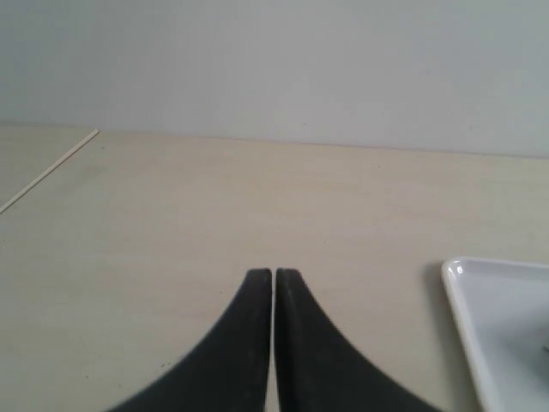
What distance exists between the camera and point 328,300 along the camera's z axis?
0.380 metres

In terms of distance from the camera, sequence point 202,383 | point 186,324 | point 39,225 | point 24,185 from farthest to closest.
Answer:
point 24,185, point 39,225, point 186,324, point 202,383

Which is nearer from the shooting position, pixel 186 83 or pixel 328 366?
pixel 328 366

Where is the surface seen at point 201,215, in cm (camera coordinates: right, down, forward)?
(-8.5, 3.3, 49.8)

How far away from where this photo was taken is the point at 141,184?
0.557 m

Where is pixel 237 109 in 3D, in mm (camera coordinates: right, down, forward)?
(-57, -123, 668)

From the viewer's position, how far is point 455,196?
1.796 feet

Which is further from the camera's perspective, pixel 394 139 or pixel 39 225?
pixel 394 139

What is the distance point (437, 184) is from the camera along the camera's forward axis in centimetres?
57.4

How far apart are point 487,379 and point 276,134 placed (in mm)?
462

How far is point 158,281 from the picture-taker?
0.397 metres

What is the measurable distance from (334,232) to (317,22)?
0.296m

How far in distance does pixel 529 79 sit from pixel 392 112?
0.607ft

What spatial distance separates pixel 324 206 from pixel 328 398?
461 millimetres

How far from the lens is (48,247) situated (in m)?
0.439

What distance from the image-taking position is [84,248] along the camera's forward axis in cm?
43.9

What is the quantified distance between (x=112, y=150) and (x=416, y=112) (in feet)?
1.521

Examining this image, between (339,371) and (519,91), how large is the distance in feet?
2.132

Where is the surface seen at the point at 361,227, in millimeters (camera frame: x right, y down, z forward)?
(101, 47, 482)

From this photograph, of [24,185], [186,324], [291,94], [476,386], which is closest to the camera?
[476,386]

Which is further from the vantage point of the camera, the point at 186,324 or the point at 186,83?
the point at 186,83

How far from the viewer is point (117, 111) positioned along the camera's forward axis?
694mm

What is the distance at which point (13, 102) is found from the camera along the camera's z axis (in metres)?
0.708
